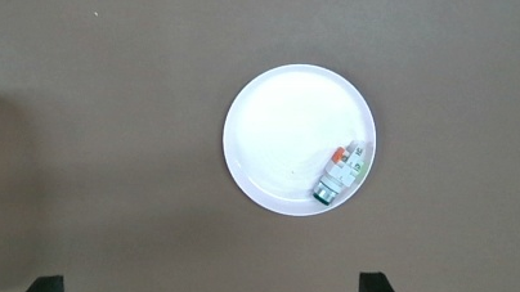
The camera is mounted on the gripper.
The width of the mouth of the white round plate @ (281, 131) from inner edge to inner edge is 17.4 cm.
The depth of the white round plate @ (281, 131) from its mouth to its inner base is 1.4 cm.
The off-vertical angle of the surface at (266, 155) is 88°.
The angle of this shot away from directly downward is 7°.
